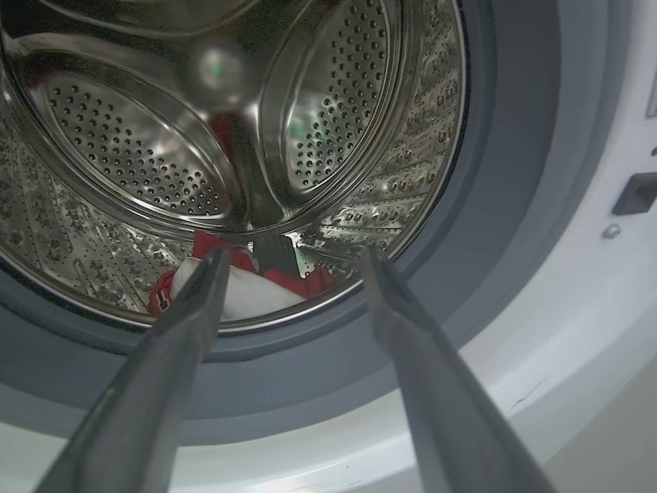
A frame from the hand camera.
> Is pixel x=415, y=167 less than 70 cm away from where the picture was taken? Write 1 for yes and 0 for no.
1
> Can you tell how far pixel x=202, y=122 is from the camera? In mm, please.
454 mm
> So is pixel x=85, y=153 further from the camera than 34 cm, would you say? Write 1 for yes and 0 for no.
1
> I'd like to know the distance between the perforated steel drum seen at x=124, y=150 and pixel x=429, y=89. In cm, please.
44 cm
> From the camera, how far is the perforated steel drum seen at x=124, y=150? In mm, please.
464 mm
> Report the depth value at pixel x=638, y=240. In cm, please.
20 cm
